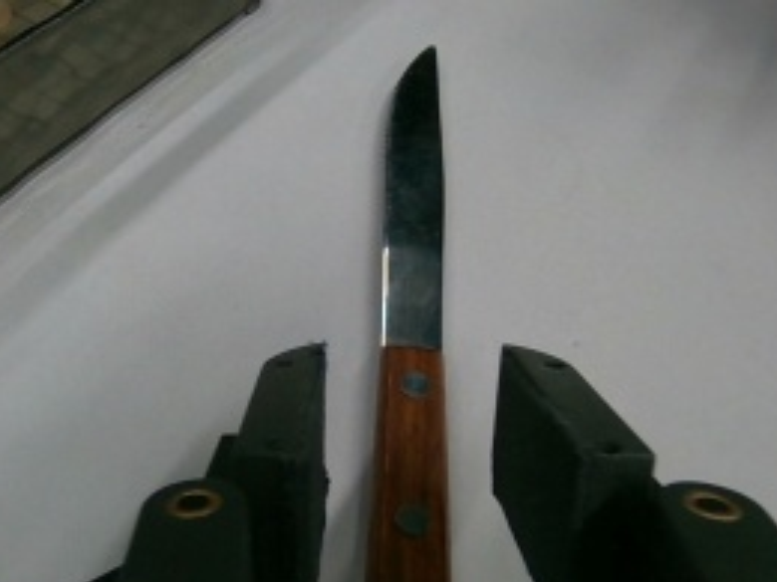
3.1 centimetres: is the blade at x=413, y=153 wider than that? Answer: No.
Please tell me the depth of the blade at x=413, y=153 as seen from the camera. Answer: About 17.0 centimetres.
